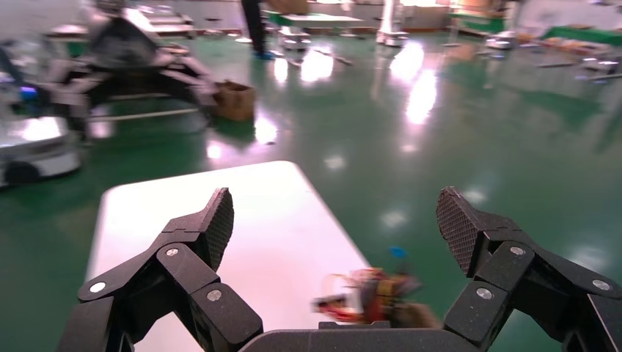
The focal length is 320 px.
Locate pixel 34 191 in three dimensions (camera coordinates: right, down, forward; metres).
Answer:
(-1.431, 0.060, 1.629)

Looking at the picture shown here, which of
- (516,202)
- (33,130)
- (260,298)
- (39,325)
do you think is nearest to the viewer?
(260,298)

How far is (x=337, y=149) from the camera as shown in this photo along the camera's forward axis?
2.460 m

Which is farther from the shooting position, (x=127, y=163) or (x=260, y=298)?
(x=127, y=163)

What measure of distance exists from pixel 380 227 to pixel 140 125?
1837mm

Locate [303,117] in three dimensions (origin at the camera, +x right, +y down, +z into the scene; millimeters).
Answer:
(-87, -547, 2841)

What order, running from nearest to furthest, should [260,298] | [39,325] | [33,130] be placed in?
1. [260,298]
2. [39,325]
3. [33,130]

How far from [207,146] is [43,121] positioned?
89.2 centimetres

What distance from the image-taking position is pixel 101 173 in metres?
1.820

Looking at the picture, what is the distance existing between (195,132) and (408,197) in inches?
61.78

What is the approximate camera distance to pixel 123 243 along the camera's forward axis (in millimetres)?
701

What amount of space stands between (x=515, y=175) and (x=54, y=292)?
9.303 feet

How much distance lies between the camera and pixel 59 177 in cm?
173.5

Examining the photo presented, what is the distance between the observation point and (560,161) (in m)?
2.662

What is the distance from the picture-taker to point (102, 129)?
221.3 centimetres

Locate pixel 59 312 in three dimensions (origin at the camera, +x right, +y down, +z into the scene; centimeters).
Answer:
(-92.3, 48.5, 115.1)

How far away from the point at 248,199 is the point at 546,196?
2275mm

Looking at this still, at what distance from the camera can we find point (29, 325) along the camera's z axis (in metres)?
1.103

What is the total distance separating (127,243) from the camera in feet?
2.302

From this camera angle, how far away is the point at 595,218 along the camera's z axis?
81.59 inches

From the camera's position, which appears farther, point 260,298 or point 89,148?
point 89,148

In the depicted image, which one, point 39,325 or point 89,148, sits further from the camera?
point 89,148

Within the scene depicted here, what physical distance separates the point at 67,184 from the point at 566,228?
9.544 ft
